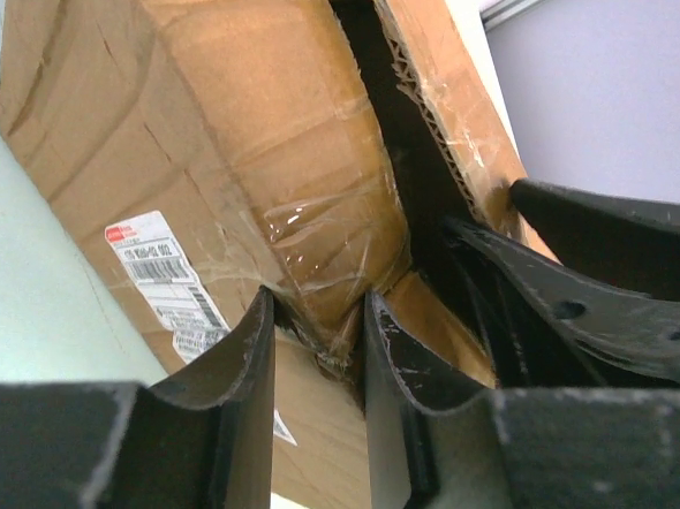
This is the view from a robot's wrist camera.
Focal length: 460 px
If I poke the white label at (x=168, y=279) on its right side, will it slide toward the centre of the photo?
No.
Does the white label at (x=168, y=279) fall inside the right half of the frame?
No.
